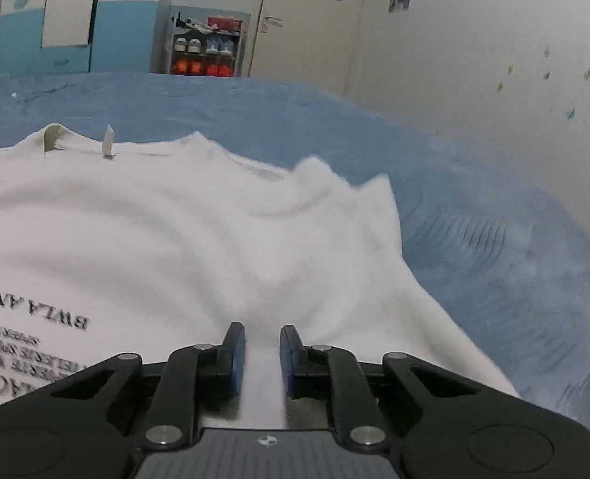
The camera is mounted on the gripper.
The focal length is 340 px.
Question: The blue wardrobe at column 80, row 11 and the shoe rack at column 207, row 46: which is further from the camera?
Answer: The shoe rack

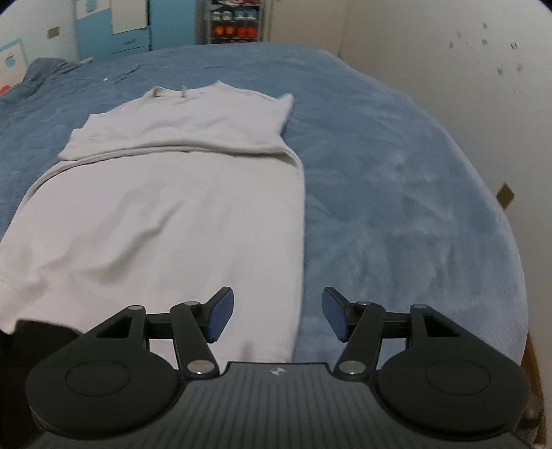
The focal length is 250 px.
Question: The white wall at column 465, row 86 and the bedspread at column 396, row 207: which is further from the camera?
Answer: The white wall

